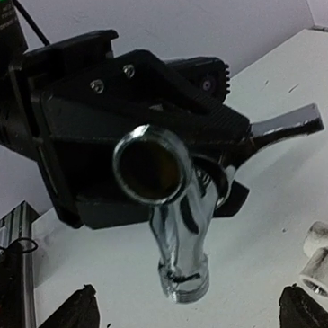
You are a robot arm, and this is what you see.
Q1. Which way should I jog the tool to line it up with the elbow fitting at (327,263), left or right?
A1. right

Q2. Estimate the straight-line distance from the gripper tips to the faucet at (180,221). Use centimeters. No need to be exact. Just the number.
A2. 3

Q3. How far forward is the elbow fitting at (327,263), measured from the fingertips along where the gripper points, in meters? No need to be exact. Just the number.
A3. 0.09

